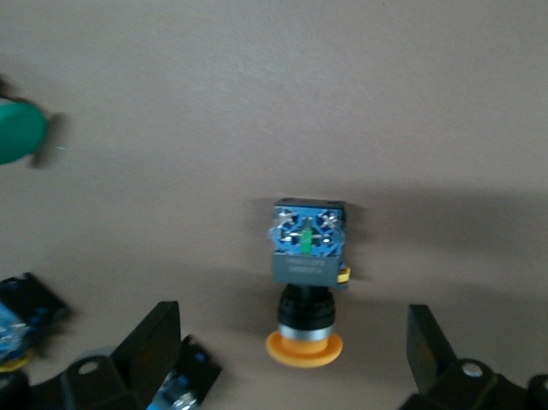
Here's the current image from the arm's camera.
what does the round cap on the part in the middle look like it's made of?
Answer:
it looks like plastic.
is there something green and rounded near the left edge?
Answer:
yes, there is
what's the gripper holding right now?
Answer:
it doesn't seem to be holding anything, the jaws are open.
Approach-axis distance from fingertips to the yellow button @ <305, 275>, please. I need it in centimetres. Roughly is fine.
Answer:
2 cm
